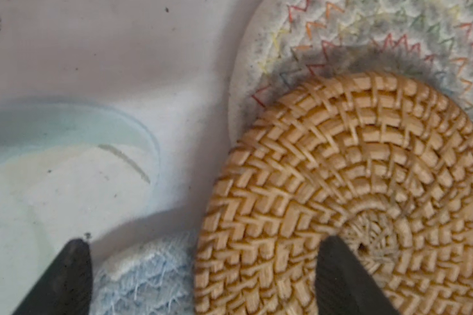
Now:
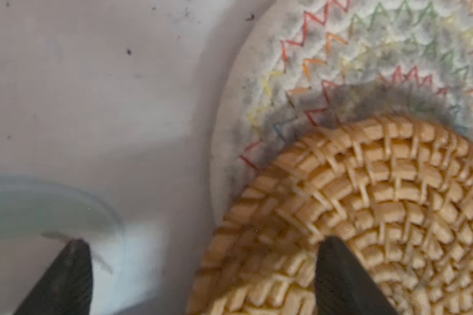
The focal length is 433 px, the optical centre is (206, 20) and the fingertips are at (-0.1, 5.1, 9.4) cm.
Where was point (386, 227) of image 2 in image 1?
[372, 163]
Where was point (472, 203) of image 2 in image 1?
[451, 151]
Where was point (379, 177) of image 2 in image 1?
[367, 121]
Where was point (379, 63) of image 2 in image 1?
[372, 29]
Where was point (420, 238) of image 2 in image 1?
[403, 176]
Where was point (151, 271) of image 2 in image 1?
[179, 185]
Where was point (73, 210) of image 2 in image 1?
[121, 129]
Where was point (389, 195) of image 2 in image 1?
[375, 137]
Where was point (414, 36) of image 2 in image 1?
[403, 9]
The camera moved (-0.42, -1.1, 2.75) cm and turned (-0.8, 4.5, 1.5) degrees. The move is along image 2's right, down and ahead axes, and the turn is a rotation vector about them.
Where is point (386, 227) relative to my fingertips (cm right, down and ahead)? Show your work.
Same point in image 1: (372, 163)
Lens distortion: small
With the camera's turn undone = (372, 163) rotated by (0.8, -4.5, -1.5) degrees = (337, 149)
Shift in y = 149 − 227 = -78 px
Pixels from centre = 149 − 20 = 129 px
Depth = (focal length × move down − pixels from centre × move ahead) ÷ shift = (433 × (-1.1) − 129 × 2.75) ÷ (-78) = (-476.3 − 354.75) ÷ (-78) = -831.05 ÷ (-78) = 10.7 cm
Right of the camera ≈ 4.4 cm
Down from the camera ≈ 4.8 cm
From the fingertips = (right, down, depth) − fingertips = (4.4, 4.8, 10.7) − (-0.1, 5.1, 9.4) = (4.5, -0.3, 1.3) cm
Would closing now pinch that exact spot? maybe
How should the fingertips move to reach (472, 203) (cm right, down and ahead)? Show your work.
Same point in image 1: (451, 151)
Lens distortion: small
With the camera's turn undone = (451, 151) rotated by (0.8, -4.5, -1.5) degrees = (410, 134)
Shift in y = 134 − 203 = -69 px
Pixels from centre = 134 − 20 = 114 px
Depth = (focal length × move down − pixels from centre × move ahead) ÷ shift = (433 × (-1.1) − 114 × 2.75) ÷ (-69) = (-476.3 − 313.5) ÷ (-69) = -789.8 ÷ (-69) = 11.4 cm
Right of the camera ≈ 7.0 cm
Down from the camera ≈ 4.5 cm
From the fingertips = (right, down, depth) − fingertips = (7.0, 4.5, 11.4) − (-0.1, 5.1, 9.4) = (7.1, -0.6, 2.0) cm
Would closing now pinch that exact spot? no
